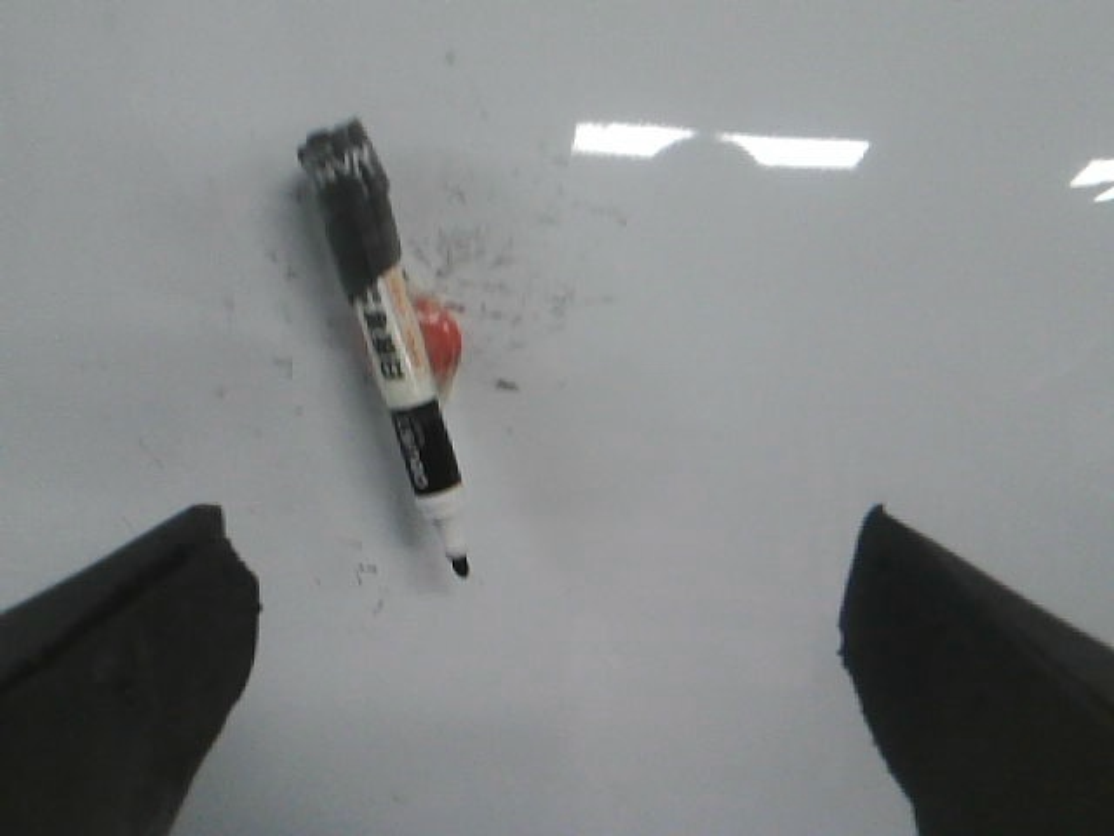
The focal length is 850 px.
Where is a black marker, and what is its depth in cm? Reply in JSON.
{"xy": [338, 157], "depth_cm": 22.3}
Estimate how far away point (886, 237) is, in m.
0.263
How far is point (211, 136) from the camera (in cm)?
24.7
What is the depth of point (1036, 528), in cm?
28.6
